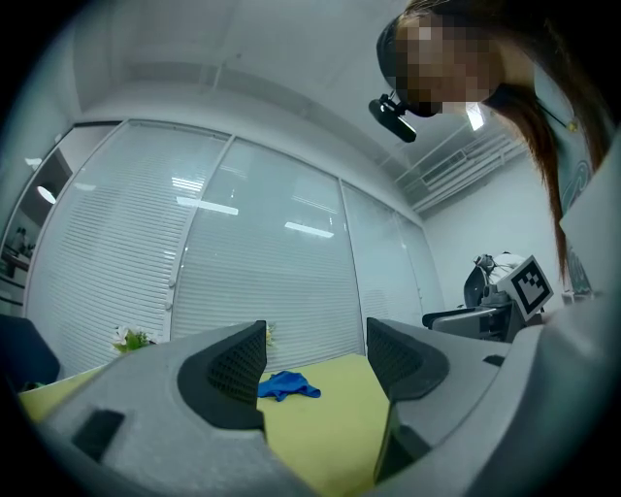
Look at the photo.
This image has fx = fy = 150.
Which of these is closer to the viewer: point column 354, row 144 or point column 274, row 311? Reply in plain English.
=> Point column 274, row 311, it seems.
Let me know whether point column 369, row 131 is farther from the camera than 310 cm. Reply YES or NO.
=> NO.
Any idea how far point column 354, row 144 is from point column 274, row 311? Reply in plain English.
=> I get 255.3 cm.
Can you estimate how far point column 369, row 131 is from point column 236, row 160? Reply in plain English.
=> Straight line: 194.3 cm.
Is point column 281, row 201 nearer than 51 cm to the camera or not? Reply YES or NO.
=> NO.
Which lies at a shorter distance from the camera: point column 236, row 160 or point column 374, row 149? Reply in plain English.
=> Point column 236, row 160, by the look of it.
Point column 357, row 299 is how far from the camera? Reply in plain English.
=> Close to 97.4 cm.
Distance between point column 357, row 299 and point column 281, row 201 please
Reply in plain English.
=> Approximately 85.6 cm.
